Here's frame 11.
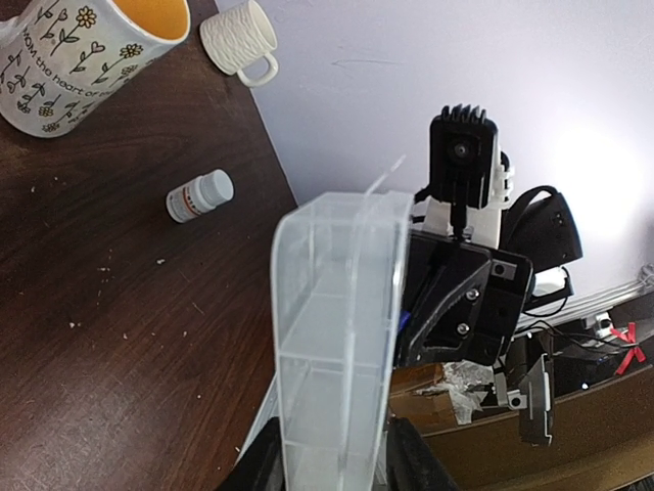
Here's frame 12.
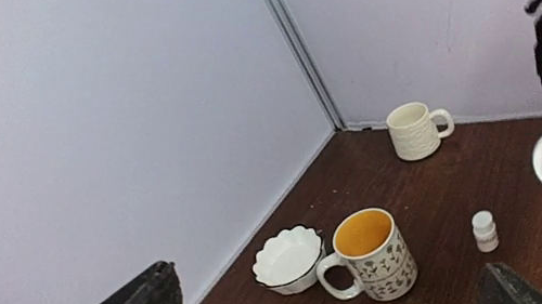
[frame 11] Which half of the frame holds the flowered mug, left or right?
left
